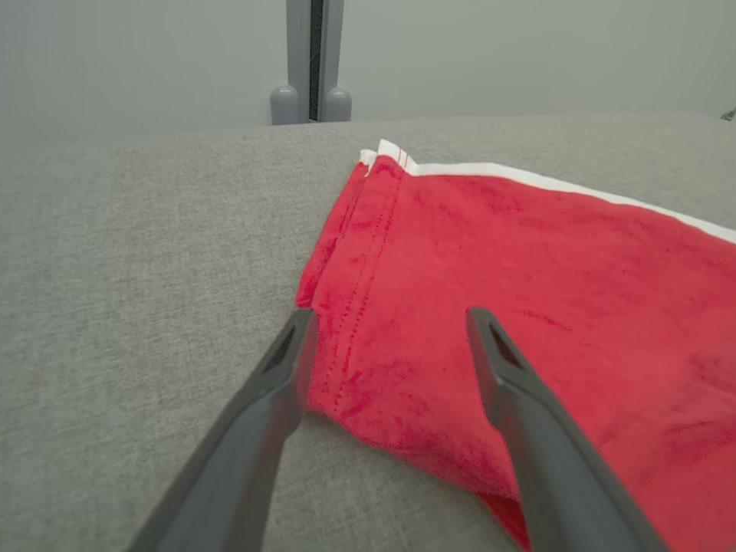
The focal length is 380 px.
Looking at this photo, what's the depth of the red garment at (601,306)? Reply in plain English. The red garment at (601,306) is at a depth of 15.9 centimetres.
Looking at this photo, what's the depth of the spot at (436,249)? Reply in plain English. The spot at (436,249) is at a depth of 17.7 centimetres.
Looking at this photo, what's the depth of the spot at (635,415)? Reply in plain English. The spot at (635,415) is at a depth of 12.5 centimetres.
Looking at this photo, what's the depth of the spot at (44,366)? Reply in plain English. The spot at (44,366) is at a depth of 12.8 centimetres.
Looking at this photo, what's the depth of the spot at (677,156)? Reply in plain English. The spot at (677,156) is at a depth of 30.7 centimetres.
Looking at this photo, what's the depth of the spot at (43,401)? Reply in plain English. The spot at (43,401) is at a depth of 12.1 centimetres.
